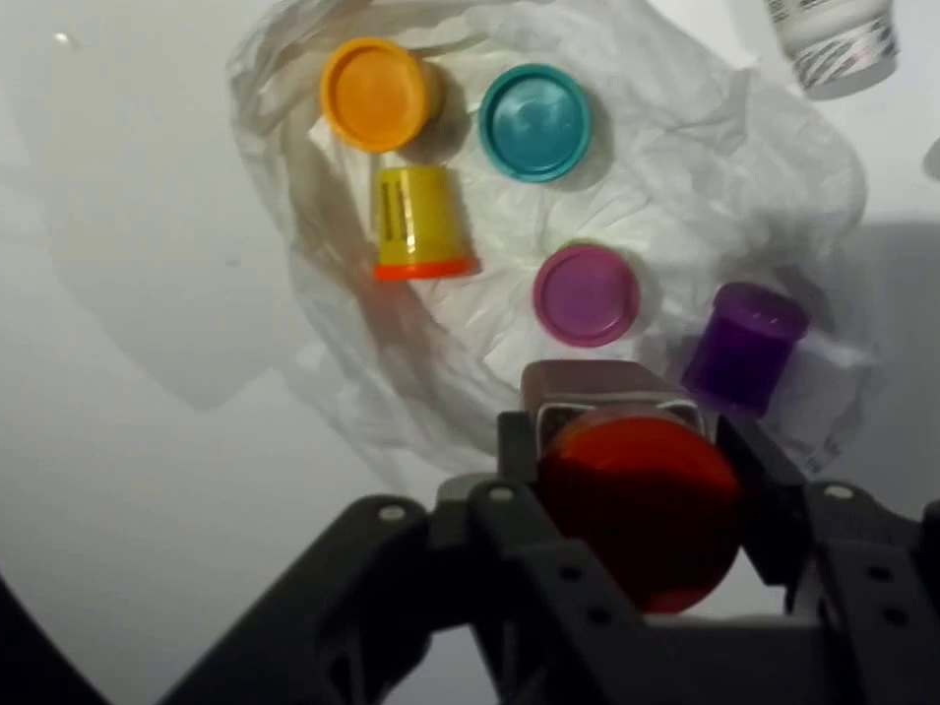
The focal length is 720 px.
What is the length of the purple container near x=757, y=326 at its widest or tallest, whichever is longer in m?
about 0.065m

